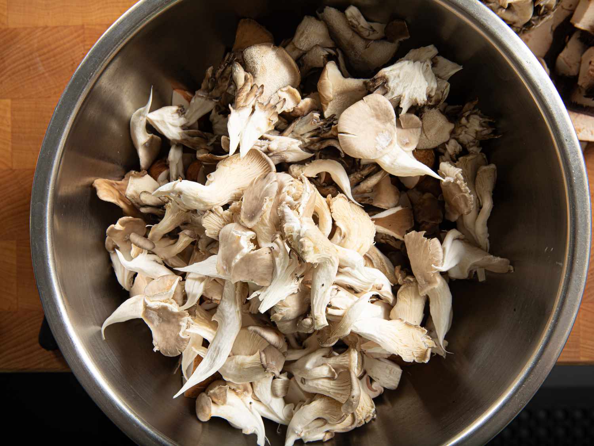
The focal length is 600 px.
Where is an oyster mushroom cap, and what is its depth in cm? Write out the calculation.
Pixel: (219, 182)
Endpoints: (155, 196), (272, 162)
Size in pixels = √((272 - 155)² + (196 - 162)²) = 122 px
Actual size ≈ 7.0 cm
Depth = focal length × actual size / size in pixels = 600 × 7.0 / 122 = 34.4 cm
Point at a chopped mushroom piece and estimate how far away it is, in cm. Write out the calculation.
Pixel: (377, 136)
Endpoints: (347, 108), (440, 178)
Size in pixels = √((440 - 347)² + (178 - 108)²) = 116 px
Actual size ≈ 6.8 cm
Depth = focal length × actual size / size in pixels = 600 × 6.8 / 116 = 35.2 cm
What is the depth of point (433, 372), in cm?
39.0
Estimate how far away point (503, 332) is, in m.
0.364
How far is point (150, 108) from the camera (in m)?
0.397
